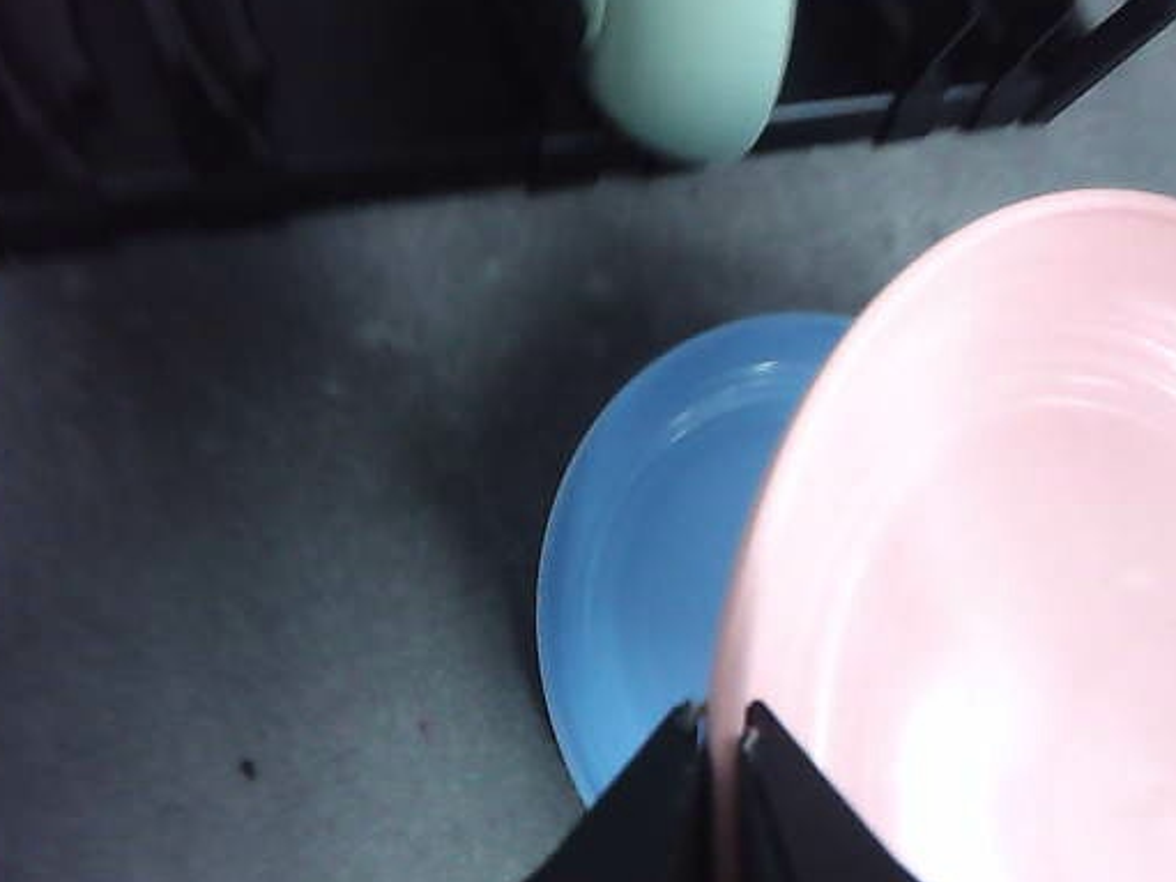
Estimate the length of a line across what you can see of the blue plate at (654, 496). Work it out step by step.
True span ~ 13.9 cm
Edge pixels: (566, 762), (735, 323)
Span in the image = sqrt((735 - 566)**2 + (762 - 323)**2) = 470 px
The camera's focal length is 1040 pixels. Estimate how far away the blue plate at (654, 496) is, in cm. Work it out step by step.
Depth = focal length * true span / span in the image = 1040 * 13.9 / 470 = 30.8 cm
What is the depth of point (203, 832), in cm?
25.8
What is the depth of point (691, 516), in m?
0.33
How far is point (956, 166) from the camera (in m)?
0.43
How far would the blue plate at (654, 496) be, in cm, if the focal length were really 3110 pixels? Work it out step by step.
Depth = focal length * true span / span in the image = 3110 * 13.9 / 470 = 92.0 cm
